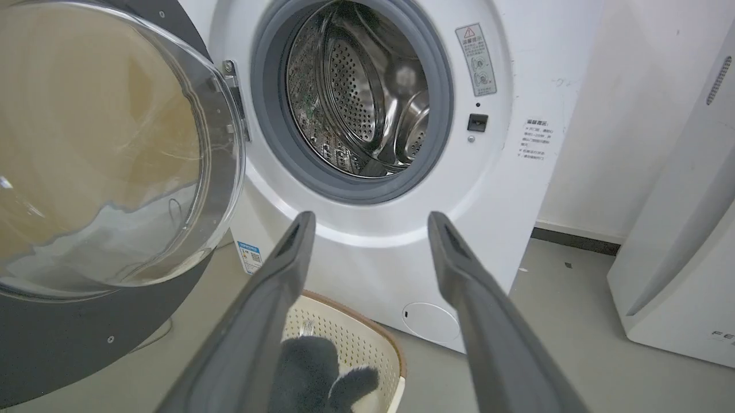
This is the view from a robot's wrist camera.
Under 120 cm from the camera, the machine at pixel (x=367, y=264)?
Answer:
yep
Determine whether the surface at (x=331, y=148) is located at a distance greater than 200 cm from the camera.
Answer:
nope
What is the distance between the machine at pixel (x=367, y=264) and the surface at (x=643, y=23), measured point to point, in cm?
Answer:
79 cm
